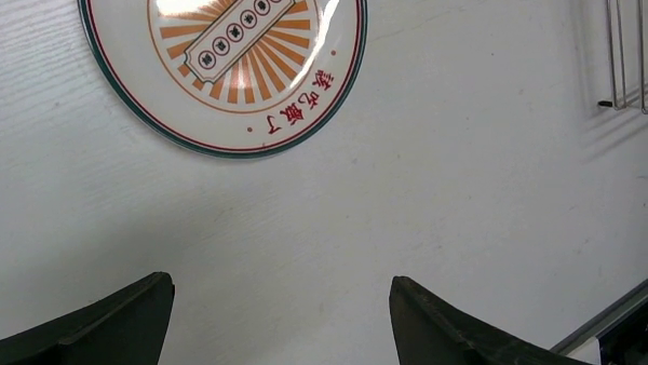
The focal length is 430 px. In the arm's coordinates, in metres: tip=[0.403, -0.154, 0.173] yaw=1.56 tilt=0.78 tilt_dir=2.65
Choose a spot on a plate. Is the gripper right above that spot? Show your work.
Plate: at (235, 64)
Where the gripper would land: (193, 215)
Error right in the picture ≈ 0.031 m
Error up in the picture ≈ 0.100 m
Picture right, in the arm's axes = (cos(yaw), sin(yaw)) = (cos(1.56), sin(1.56)) = (0.011, 1.000)
Picture up, in the arm's axes = (-sin(yaw), cos(yaw)) = (-1.000, 0.011)
Move = error right × picture right + error up × picture up = 0.031 × (0.011, 1.000) + 0.100 × (-1.000, 0.011) = (-0.100, 0.032) m
Target = tip + move = (0.403, -0.154) + (-0.100, 0.032) = (0.303, -0.122) m
Length of the move = √((-0.100)² + 0.032²) = 0.105 m
Lined up (within 0.02 m)? 0.105 ≥ 0.02, so no
